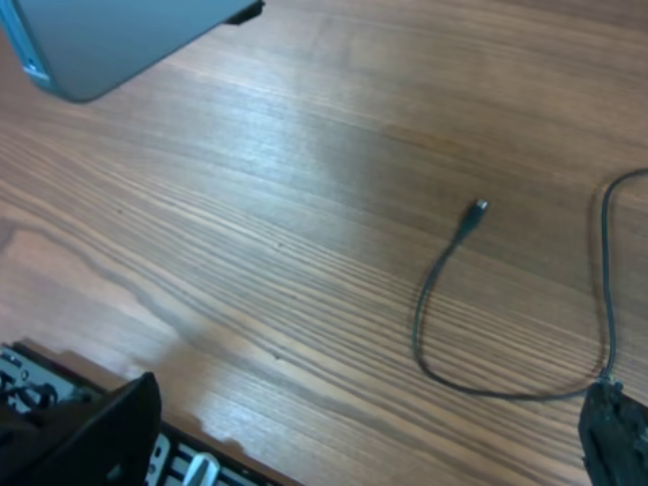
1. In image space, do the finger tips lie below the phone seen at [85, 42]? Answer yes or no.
Yes.
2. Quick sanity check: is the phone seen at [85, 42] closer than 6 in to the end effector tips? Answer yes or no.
Yes.
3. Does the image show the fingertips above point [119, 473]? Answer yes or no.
Yes.
